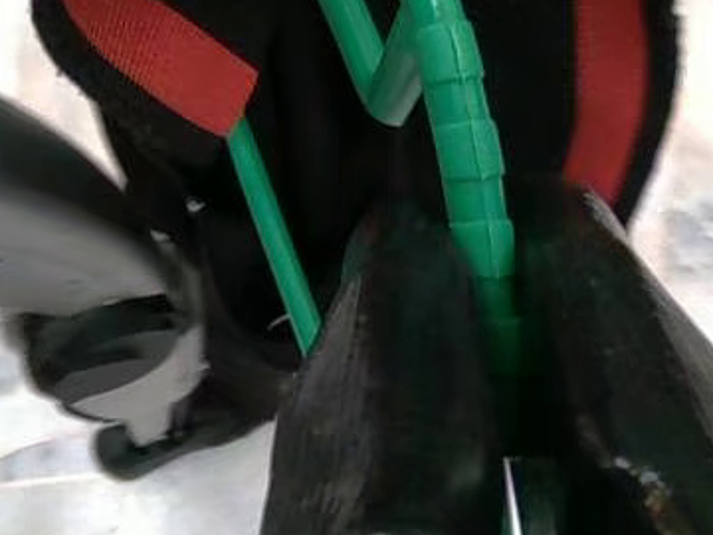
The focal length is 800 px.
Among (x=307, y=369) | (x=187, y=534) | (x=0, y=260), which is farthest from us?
(x=187, y=534)

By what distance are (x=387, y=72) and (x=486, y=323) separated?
0.04 metres

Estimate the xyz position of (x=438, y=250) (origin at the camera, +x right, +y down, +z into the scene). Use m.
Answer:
(0.007, -0.002, 0.071)

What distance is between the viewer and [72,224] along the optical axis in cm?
31.9

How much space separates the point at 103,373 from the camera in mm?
405

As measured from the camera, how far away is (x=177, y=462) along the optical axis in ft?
2.38

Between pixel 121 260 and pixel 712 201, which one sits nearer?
pixel 121 260

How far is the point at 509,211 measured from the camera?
0.256 feet

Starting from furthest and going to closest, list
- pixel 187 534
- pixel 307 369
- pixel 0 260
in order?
pixel 187 534, pixel 0 260, pixel 307 369

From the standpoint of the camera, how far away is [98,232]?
33.4 centimetres

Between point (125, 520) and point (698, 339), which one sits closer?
point (698, 339)

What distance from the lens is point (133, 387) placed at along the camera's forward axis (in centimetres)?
44.1

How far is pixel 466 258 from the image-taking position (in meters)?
0.07

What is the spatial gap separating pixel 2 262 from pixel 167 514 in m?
0.47

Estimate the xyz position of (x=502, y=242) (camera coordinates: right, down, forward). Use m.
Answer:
(0.014, -0.002, 0.076)

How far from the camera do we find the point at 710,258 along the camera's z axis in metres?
0.78

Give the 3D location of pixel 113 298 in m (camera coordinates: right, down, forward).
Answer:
(-0.113, 0.014, 0.374)

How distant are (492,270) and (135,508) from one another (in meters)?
0.71

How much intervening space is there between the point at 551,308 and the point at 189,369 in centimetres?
41.2

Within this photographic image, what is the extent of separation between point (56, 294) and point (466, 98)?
30.1 cm

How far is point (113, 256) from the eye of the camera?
1.143 ft

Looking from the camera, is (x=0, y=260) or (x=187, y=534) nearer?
(x=0, y=260)

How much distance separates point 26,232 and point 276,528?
269mm
